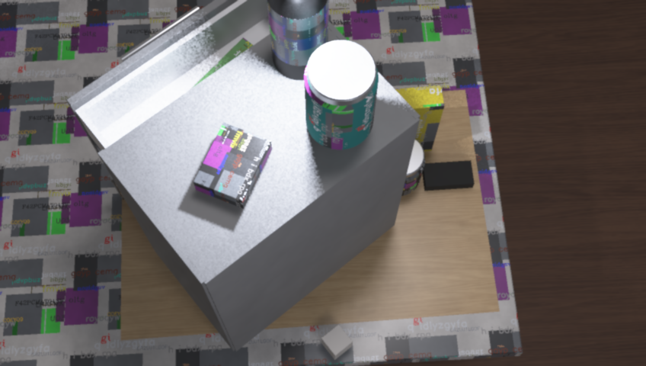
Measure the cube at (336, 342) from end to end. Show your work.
True span ≈ 4.2 cm
Opposite edges: (328, 331), (344, 352)
Span in pixels = sqrt((344 - 328)^2 + (352 - 331)^2) = 26 px
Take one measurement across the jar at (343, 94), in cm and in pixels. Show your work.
True span ≈ 8.5 cm
Opposite edges: (305, 94), (376, 94)
Span in pixels = 376 - 305 = 71 px
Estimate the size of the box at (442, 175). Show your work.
True span ≈ 8.9 cm
Opposite edges: (423, 177), (472, 173)
Span in pixels = sqrt((472 - 423)^2 + (177 - 173)^2) = 49 px
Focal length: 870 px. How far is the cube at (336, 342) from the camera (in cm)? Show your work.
Distance = focal length * true span / span in pixels = 870 * 4.2 / 26 = 140.5 cm
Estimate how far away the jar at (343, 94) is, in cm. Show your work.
Distance = focal length * true span / span in pixels = 870 * 8.5 / 71 = 104.2 cm
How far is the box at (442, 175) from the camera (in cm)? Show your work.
Distance = focal length * true span / span in pixels = 870 * 8.9 / 49 = 158.0 cm
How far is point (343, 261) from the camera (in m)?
1.496
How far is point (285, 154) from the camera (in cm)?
113.8
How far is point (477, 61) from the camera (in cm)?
167.6
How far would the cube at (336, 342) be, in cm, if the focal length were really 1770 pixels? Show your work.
Distance = focal length * true span / span in pixels = 1770 * 4.2 / 26 = 285.9 cm
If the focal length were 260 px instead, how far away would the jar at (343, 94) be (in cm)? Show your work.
Distance = focal length * true span / span in pixels = 260 * 8.5 / 71 = 31.1 cm
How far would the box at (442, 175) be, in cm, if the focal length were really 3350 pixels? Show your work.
Distance = focal length * true span / span in pixels = 3350 * 8.9 / 49 = 608.5 cm
